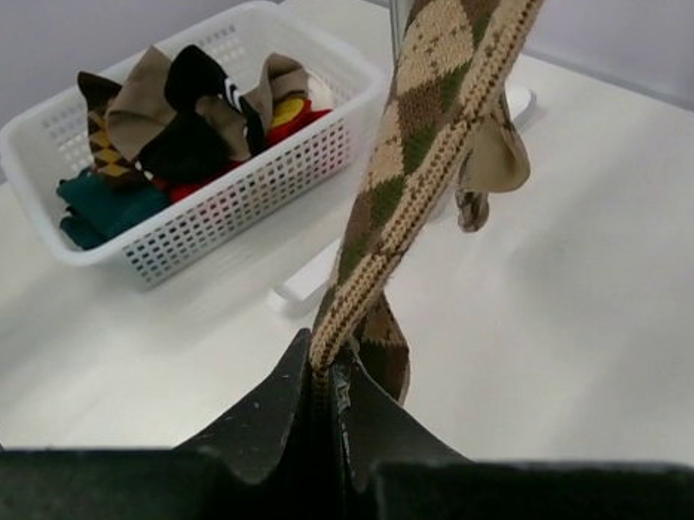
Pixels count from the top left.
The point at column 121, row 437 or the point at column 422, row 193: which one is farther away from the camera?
the point at column 121, row 437

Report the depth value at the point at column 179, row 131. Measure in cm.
58.8 centimeters

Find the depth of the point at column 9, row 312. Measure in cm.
58.3 centimeters

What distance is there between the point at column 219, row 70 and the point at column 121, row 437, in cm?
34.6 centimeters

